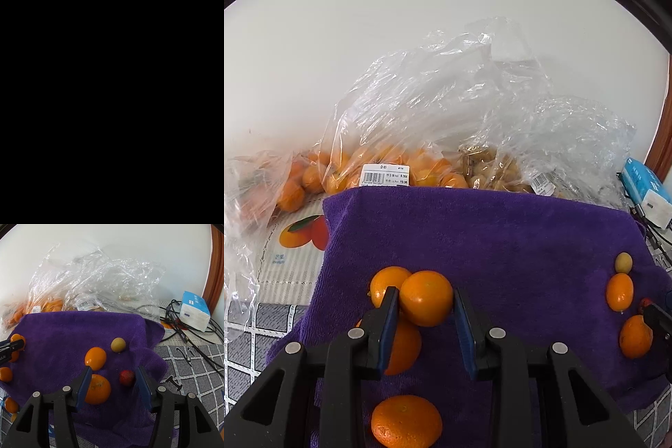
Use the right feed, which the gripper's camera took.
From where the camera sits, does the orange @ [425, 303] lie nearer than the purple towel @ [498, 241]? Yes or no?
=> yes
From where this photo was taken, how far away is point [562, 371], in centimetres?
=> roughly 5.0 centimetres
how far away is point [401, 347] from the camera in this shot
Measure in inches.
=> roughly 4.0 inches
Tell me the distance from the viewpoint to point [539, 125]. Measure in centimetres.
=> roughly 23.6 centimetres
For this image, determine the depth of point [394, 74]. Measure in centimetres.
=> roughly 18.6 centimetres
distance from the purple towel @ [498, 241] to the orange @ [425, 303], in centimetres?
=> roughly 11.5 centimetres
